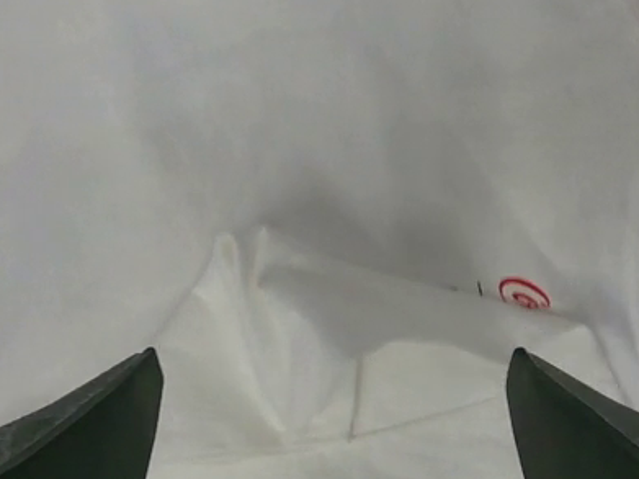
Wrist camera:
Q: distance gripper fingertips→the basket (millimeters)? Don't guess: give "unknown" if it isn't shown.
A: unknown
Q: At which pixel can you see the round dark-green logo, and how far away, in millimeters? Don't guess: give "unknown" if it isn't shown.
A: unknown
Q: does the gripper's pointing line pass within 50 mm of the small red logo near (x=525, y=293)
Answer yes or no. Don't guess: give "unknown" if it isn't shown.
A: No.
